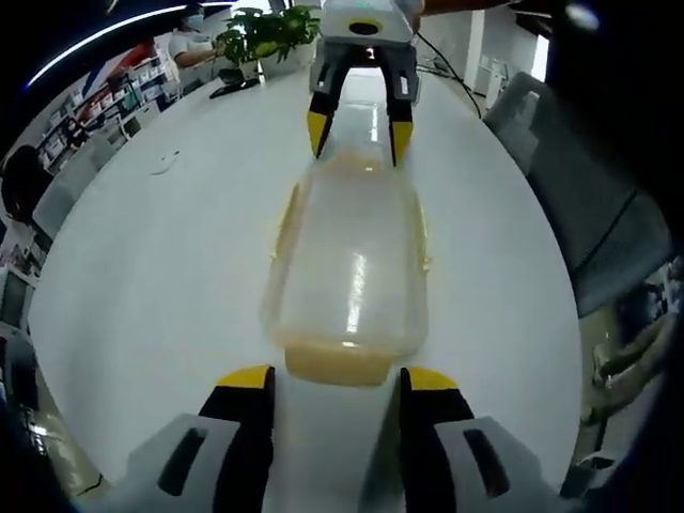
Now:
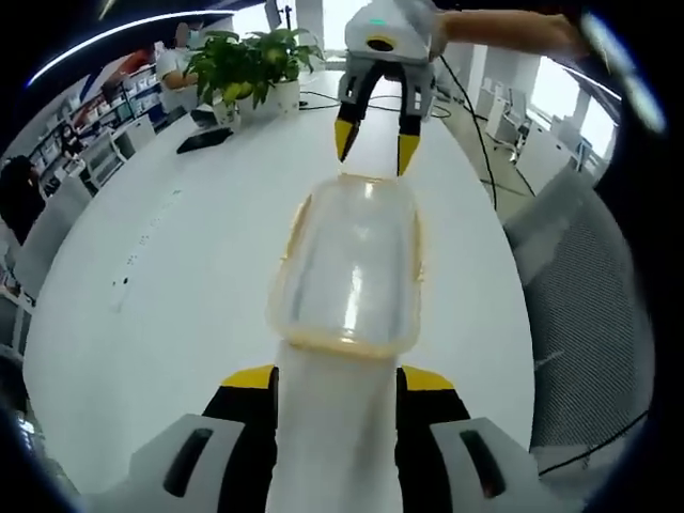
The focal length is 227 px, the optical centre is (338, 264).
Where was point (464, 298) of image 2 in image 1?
[453, 136]
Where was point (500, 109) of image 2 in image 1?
[497, 85]
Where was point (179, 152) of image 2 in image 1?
[211, 97]
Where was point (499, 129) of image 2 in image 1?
[496, 104]
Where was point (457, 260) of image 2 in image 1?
[445, 123]
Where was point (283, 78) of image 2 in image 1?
[300, 42]
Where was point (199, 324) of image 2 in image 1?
[253, 146]
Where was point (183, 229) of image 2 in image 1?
[232, 119]
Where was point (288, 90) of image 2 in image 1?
[305, 50]
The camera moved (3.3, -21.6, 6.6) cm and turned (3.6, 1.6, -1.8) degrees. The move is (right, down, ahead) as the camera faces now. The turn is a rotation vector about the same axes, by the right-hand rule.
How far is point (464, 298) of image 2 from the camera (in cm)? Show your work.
In image 1: (453, 136)
Lens distortion: too large to triangulate
Depth by eye ≈ 23.2 cm
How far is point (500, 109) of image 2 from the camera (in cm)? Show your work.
In image 1: (497, 85)
Lens distortion: too large to triangulate
Depth by eye ≈ 203.9 cm
